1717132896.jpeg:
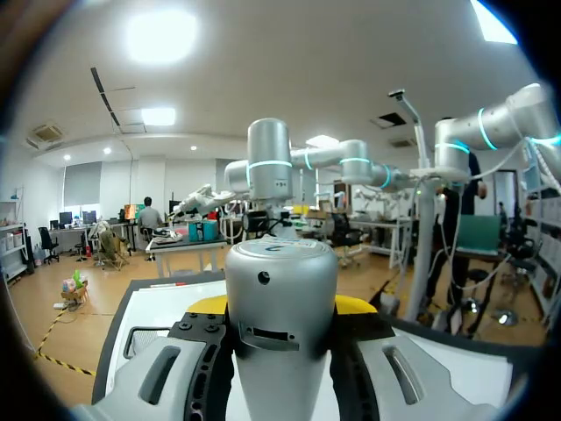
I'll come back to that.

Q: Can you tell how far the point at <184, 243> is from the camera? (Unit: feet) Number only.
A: 4.6
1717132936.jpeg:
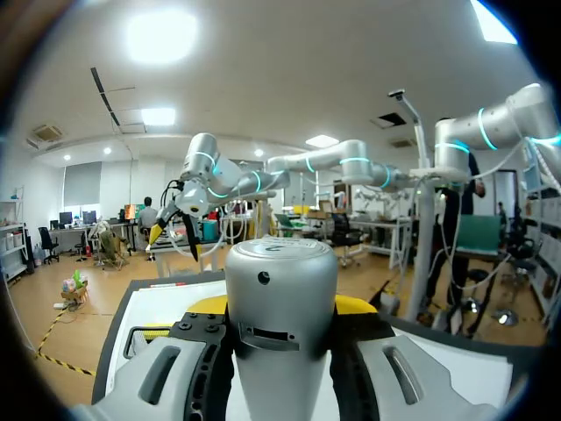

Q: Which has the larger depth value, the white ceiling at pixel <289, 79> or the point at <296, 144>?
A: point at <296, 144>
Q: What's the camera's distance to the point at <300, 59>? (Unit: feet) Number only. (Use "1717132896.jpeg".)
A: 4.9
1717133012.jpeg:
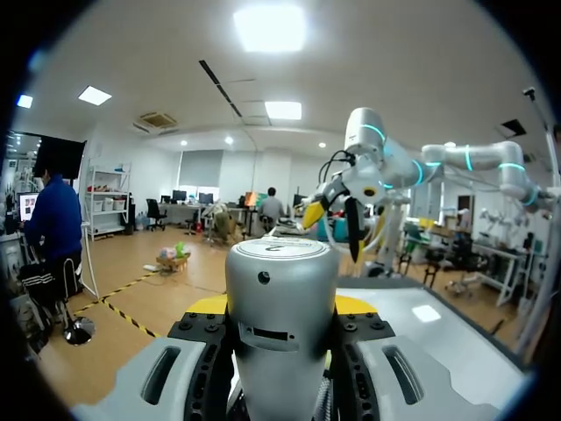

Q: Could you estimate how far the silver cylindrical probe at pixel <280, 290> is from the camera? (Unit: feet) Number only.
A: 0.2
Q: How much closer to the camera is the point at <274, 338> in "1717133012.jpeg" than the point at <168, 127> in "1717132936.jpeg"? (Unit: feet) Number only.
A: 8.8
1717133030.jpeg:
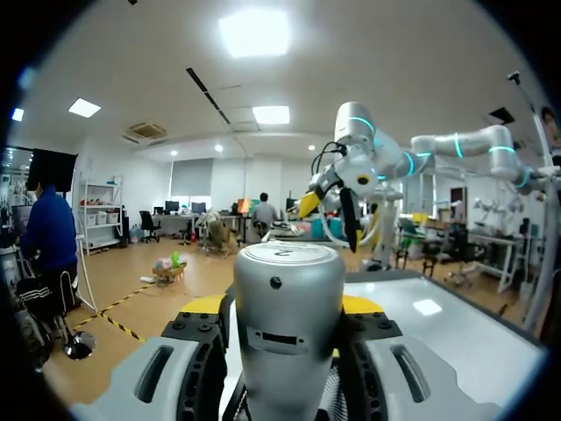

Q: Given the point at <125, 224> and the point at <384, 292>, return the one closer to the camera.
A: point at <384, 292>
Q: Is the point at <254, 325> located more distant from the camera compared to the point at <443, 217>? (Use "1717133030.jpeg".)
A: no
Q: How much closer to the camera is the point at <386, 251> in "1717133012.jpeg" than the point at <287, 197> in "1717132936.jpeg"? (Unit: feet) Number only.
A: 11.4
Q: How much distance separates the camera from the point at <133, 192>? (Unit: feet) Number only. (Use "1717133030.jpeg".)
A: 12.1
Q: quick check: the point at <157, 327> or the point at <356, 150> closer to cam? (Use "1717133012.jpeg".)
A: point at <356, 150>
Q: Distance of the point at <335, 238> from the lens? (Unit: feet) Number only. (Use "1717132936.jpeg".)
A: 10.7
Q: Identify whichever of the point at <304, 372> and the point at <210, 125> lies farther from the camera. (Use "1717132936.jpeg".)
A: point at <210, 125>
